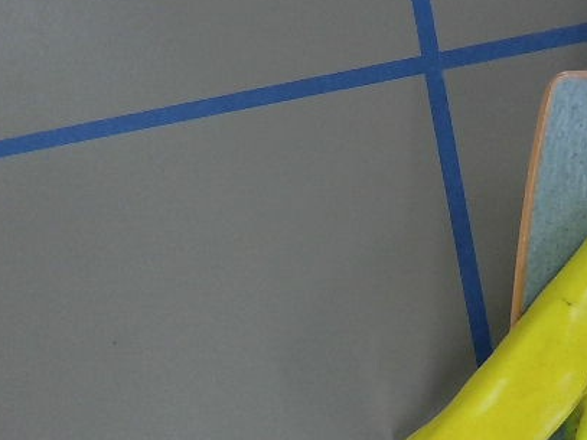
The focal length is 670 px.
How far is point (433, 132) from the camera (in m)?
0.38
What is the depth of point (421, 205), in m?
0.38
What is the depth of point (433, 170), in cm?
38.2
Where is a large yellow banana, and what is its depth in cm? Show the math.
Pixel: (519, 396)
Endpoints: (510, 335), (579, 400)
Span in the image = sqrt((579 - 510)^2 + (400 - 335)^2) = 95 px
True span ≈ 4.2 cm
Depth = focal length * true span / span in the image = 670 * 4.2 / 95 = 29.6 cm
